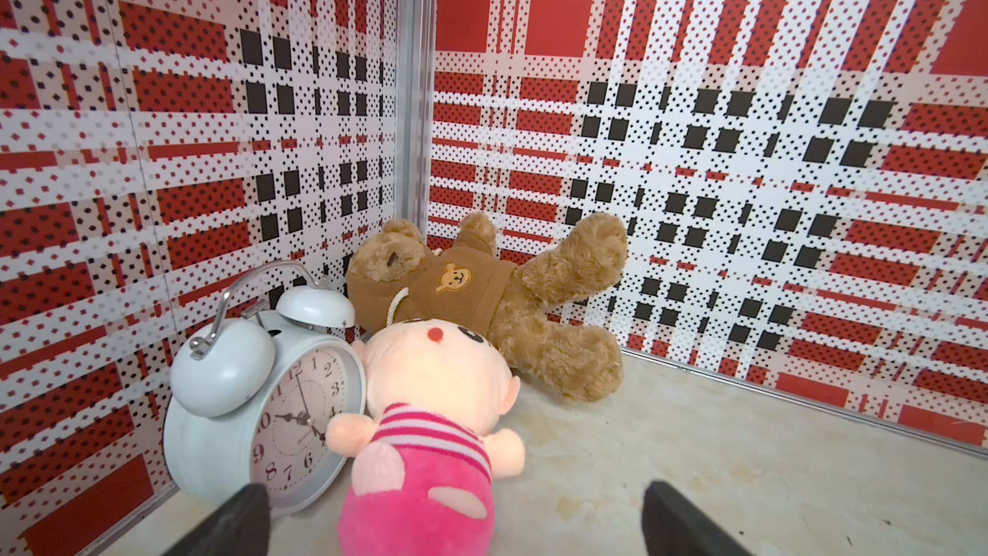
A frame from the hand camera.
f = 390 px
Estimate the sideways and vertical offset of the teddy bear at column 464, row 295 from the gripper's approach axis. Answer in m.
right by 0.011 and down by 0.098
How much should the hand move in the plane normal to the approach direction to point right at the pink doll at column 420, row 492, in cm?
left by 1.7 and down by 9.5
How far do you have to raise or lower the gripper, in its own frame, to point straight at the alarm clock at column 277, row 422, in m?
down by 0.081
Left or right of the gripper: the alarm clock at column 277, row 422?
left
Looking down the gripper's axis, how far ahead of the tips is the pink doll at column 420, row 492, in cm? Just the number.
7.3
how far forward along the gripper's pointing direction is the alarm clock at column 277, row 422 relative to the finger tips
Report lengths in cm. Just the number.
10.5
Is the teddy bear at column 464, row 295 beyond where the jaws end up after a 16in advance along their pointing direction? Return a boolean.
False
